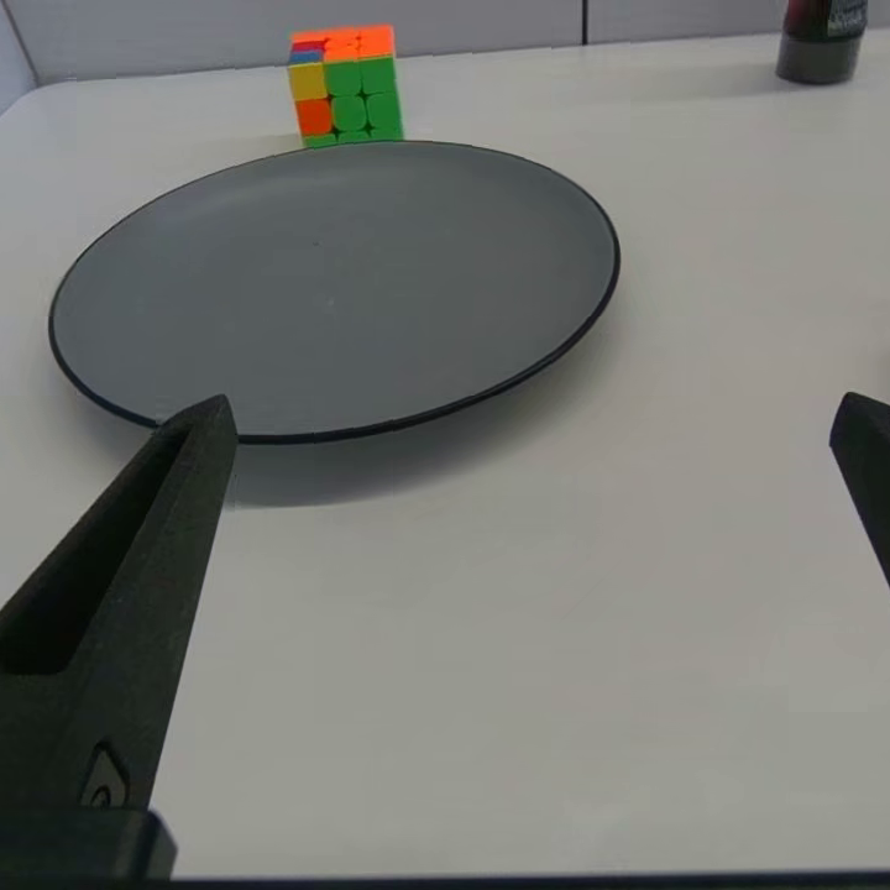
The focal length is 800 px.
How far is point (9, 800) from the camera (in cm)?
6.1
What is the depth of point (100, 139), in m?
0.497
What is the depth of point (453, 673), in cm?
20.5
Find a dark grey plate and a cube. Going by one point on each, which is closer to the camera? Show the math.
Dark grey plate: at (354, 282), depth: about 33.9 cm
Cube: at (343, 57), depth: about 40.6 cm
Depths: 33.9 < 40.6
Answer: dark grey plate
